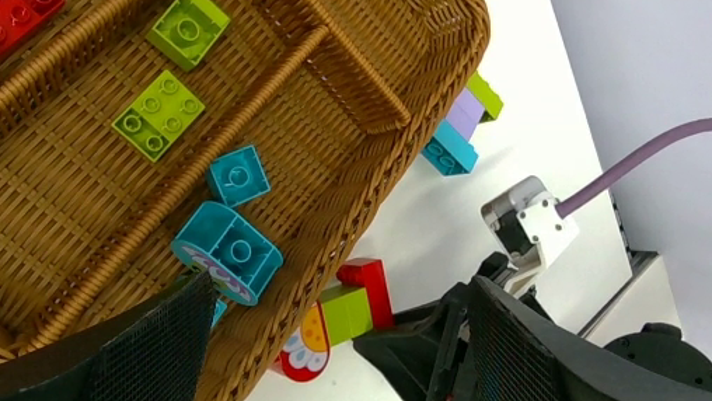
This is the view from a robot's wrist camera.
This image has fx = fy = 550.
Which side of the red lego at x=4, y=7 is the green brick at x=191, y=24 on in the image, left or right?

right

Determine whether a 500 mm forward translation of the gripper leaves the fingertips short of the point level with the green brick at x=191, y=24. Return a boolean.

false

